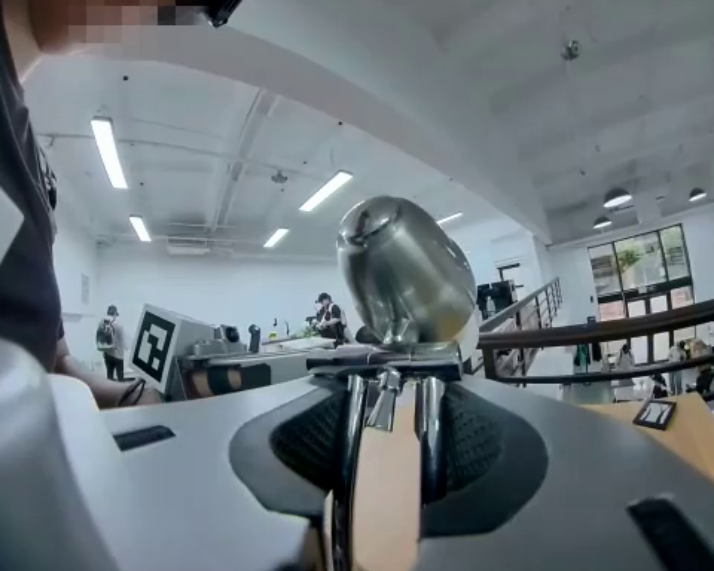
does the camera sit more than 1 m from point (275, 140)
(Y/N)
Y

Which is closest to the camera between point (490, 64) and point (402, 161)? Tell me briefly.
Point (490, 64), it seems.

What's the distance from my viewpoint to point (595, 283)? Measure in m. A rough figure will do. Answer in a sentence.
The depth is 4.6 m.

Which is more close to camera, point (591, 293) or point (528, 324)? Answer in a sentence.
Point (528, 324) is nearer.

